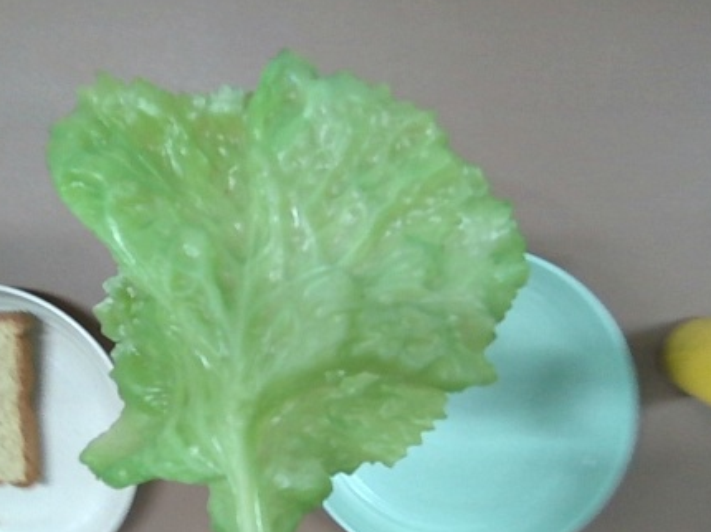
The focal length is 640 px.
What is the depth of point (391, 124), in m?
0.141
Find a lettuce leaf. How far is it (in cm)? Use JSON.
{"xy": [321, 271], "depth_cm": 14.1}
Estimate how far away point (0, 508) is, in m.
0.437
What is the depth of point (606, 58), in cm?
35.5
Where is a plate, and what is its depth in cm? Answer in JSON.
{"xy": [528, 455], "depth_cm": 39.4}
